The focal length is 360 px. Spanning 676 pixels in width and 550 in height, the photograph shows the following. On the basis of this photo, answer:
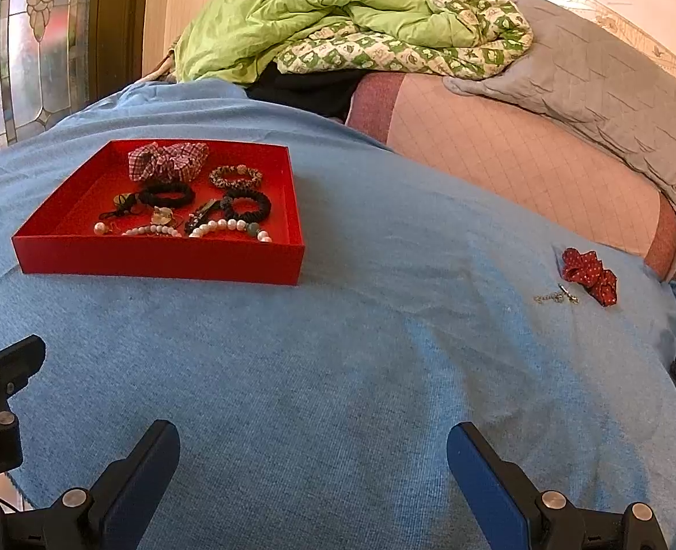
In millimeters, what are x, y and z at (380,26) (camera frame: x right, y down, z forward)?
(98, -536, 618)

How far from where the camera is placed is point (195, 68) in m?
0.675

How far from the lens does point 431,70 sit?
2.047 feet

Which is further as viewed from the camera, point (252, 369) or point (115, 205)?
point (115, 205)

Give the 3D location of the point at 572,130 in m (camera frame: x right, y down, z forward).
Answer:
(0.487, -0.317, 0.573)

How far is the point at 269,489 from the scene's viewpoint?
0.453 feet

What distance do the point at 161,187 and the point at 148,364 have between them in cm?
22.8

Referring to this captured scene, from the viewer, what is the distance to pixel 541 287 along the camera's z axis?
1.162ft

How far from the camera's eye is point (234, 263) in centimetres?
24.2

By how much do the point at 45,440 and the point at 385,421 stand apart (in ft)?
0.621

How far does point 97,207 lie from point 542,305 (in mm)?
465

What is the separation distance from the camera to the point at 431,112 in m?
0.632

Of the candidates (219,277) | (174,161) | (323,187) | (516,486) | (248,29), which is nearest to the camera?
(516,486)

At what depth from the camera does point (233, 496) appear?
0.132 meters

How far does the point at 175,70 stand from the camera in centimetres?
75.6

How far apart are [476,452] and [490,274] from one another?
0.292m

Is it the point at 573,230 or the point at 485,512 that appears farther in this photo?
the point at 573,230
